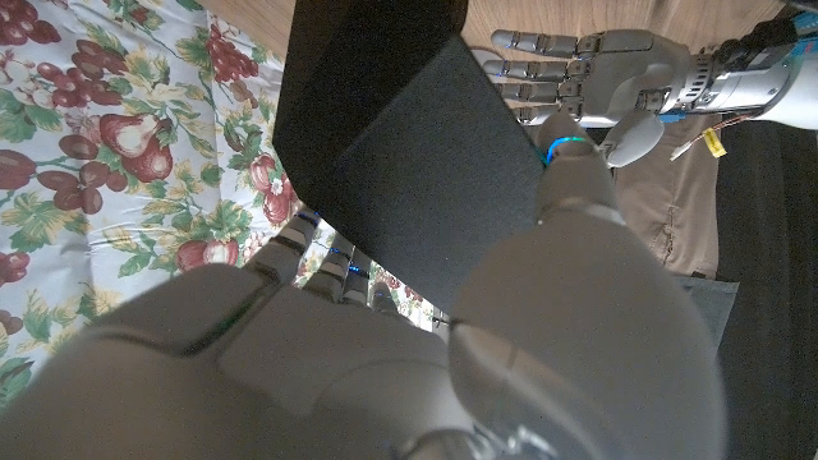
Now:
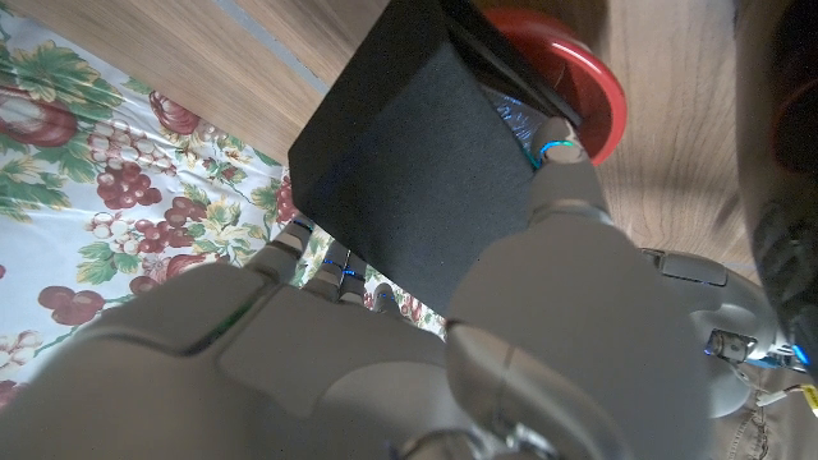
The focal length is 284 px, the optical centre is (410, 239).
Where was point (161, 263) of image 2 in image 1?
[90, 122]
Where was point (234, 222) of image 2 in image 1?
[164, 80]
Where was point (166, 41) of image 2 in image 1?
out of view
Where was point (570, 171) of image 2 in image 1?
moved
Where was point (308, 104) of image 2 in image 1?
out of view
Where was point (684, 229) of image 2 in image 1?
[626, 19]
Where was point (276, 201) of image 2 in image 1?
[208, 56]
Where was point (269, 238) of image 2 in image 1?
[210, 99]
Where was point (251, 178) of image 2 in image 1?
[168, 24]
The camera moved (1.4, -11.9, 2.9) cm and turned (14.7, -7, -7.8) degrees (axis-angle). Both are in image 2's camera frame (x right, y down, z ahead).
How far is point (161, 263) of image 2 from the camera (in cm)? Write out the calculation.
Match in image 1: (90, 122)
Lens distortion: small, but non-square pixels can throw off triangulation
Depth ≈ 41.4 cm
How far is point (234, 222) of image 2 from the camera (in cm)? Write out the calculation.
Match in image 1: (164, 80)
Lens distortion: small, but non-square pixels can throw off triangulation
Depth ≈ 49.3 cm
